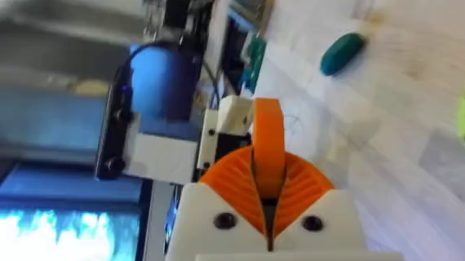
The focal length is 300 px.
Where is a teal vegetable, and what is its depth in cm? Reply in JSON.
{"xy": [343, 53], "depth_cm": 41.7}
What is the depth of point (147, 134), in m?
0.385
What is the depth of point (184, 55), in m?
1.616
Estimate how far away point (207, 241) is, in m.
0.128
